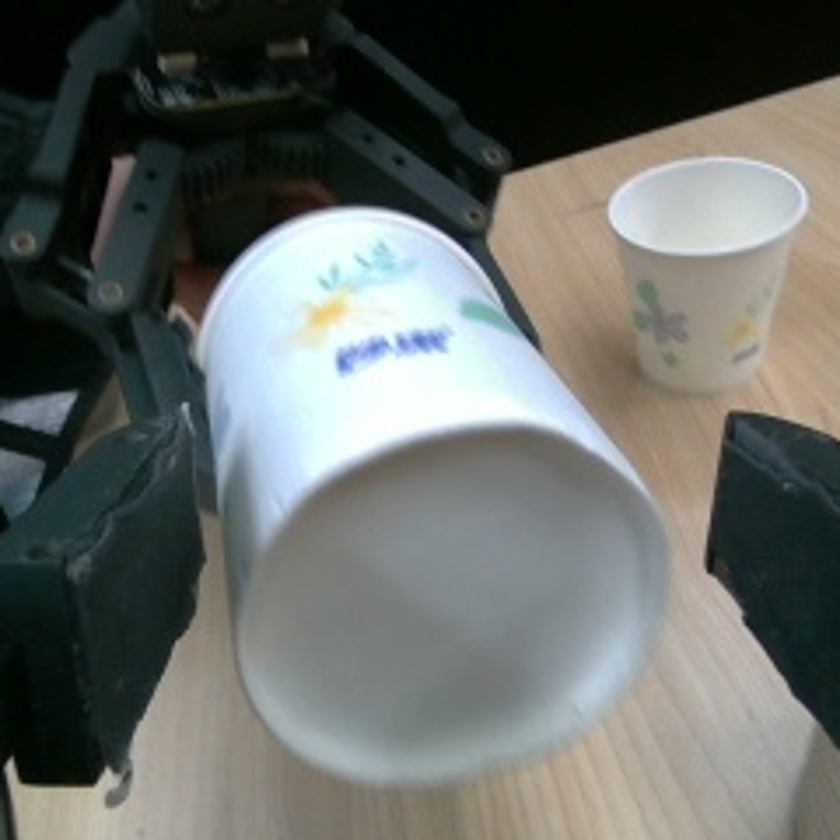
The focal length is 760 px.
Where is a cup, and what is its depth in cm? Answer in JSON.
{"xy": [442, 526], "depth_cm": 8.6}
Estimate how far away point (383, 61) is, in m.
0.192
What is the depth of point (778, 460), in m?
0.083
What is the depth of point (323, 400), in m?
0.090
